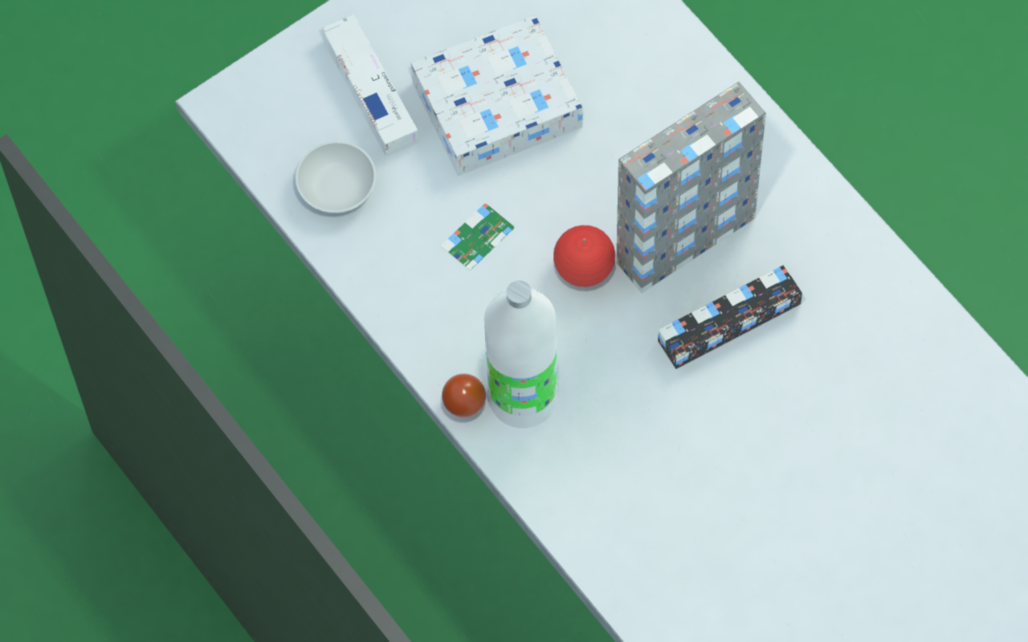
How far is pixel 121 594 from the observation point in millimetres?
4953

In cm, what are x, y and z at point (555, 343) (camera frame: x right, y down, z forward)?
(5.1, 2.8, 405.1)

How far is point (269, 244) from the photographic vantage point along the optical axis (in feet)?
17.058

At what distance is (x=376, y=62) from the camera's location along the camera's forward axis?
439.5cm

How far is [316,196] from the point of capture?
14.257 ft

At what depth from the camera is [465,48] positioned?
172.38 inches

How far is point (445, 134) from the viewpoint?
170.35 inches

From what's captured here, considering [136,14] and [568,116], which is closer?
[568,116]

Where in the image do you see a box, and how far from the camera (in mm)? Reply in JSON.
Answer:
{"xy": [370, 85], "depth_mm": 4380}

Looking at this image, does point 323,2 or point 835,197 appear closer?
point 835,197

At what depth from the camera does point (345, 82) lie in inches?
174.15

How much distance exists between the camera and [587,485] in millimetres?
4168

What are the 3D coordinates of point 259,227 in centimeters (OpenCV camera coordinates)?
(-40.4, -14.8, 521.2)

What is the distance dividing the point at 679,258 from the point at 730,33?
115.3cm

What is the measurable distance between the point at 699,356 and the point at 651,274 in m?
0.124

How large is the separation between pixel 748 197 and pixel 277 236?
1169 millimetres

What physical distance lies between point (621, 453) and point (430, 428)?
2.992ft
